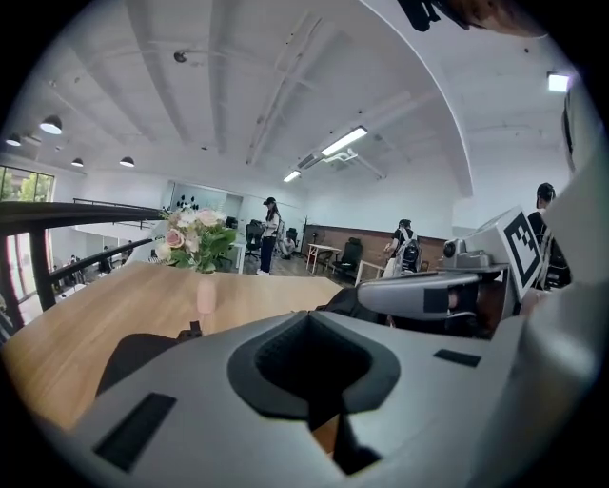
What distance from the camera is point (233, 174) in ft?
16.426

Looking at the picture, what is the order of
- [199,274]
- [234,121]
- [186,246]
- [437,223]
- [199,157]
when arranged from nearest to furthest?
[186,246] < [199,274] < [437,223] < [234,121] < [199,157]

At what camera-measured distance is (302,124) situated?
2.754 m

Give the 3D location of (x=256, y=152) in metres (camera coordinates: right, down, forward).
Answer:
(-1.587, -2.930, 4.107)

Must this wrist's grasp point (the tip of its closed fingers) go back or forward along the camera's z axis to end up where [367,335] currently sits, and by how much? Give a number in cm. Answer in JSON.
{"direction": "back", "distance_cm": 4.7}

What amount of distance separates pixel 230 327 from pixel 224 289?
0.785ft

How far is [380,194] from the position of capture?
3.204 m

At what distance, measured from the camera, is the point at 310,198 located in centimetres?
589.1

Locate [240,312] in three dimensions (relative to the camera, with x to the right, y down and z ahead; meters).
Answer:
(-0.211, 0.230, 0.417)

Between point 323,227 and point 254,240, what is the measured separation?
7.864ft

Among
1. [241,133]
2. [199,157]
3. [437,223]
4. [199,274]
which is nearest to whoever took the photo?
[199,274]

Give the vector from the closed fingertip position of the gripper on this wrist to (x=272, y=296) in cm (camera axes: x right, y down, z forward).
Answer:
(-14.5, 18.0, 46.6)

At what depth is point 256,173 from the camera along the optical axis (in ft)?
17.532

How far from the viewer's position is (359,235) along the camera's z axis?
11.984 feet

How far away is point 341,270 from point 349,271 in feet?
0.748

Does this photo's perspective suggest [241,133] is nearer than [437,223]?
No

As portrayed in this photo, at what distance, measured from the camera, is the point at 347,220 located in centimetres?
404.0

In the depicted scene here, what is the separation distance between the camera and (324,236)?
4.864 meters

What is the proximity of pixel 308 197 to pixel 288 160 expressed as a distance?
185.3cm

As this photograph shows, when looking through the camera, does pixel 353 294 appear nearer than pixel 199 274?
Yes

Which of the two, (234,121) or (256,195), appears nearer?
(234,121)

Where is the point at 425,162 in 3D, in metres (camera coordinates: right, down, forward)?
(2.501, -1.642, 2.220)

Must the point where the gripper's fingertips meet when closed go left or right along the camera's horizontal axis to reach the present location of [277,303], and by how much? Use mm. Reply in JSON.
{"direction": "left", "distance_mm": 116}

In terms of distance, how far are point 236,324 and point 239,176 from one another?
237.44 inches

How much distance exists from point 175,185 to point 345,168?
6.292 m

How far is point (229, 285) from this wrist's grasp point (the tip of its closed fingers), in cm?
60.3

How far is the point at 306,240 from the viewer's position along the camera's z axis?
18.635 feet
